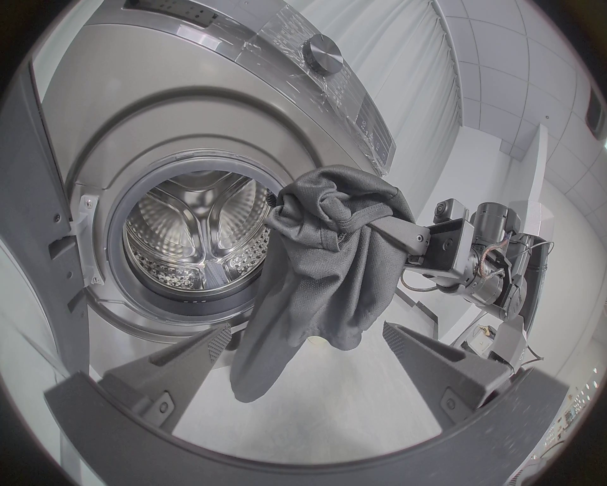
### Estimate the true distance between the steel drum at 189,233 and the surface at 168,145. Measure in centimetres.
40.2 centimetres

### Out of the steel drum at 189,233 and the surface at 324,314, which is closer in?
the surface at 324,314

### For this image, determine the depth of the surface at 168,145. Measure in centimetres.
12.9 centimetres

### Farther one, the surface at 363,104 or the surface at 354,332?
the surface at 363,104

### Is the surface at 386,358 nearer the camera than the surface at 317,112, or is it the reverse?
the surface at 317,112

### From where this photo was taken, how far away is the surface at 170,142? Measure in centimetres.
12.9 centimetres

### How far would I have to move to get from the surface at 354,332 to the surface at 386,358 in a straight line? Measure in centimetres.
112.7 centimetres

### Find the real distance, not the image one, between the surface at 170,142 and the surface at 317,112. Measure in centimetres.
18.7 centimetres

